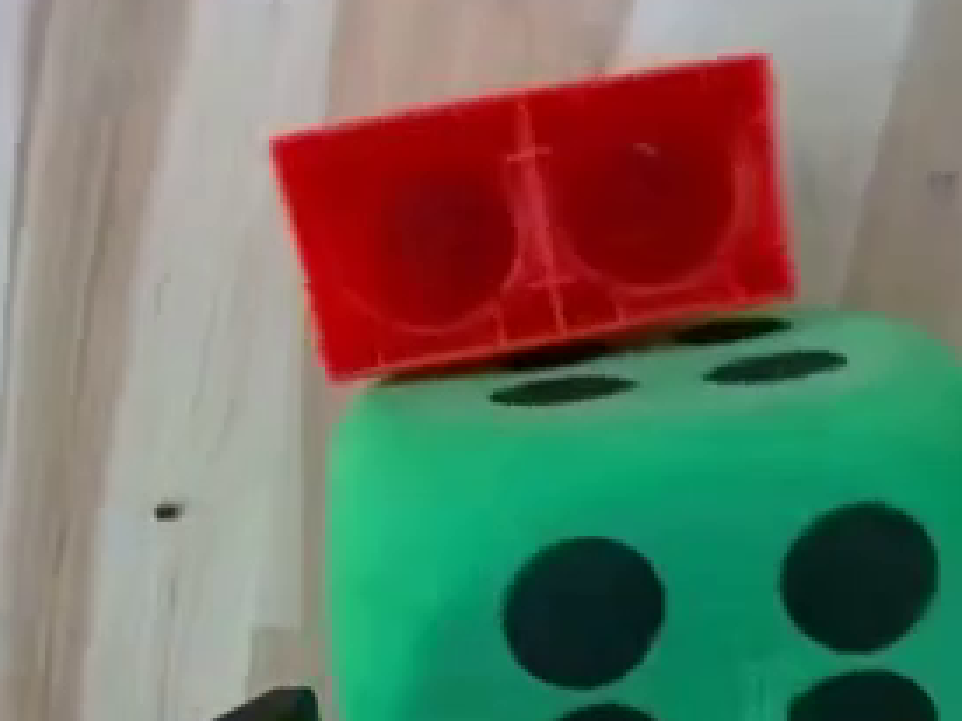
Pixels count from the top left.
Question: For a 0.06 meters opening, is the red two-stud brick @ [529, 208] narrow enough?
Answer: Yes.

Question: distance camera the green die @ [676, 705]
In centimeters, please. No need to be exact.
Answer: 11 centimeters.

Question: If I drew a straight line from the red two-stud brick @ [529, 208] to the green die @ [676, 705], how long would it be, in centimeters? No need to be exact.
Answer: 7 centimeters.

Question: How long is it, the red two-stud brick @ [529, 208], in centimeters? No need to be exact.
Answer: 6 centimeters.

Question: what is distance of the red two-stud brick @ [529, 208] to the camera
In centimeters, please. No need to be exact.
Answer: 14 centimeters.

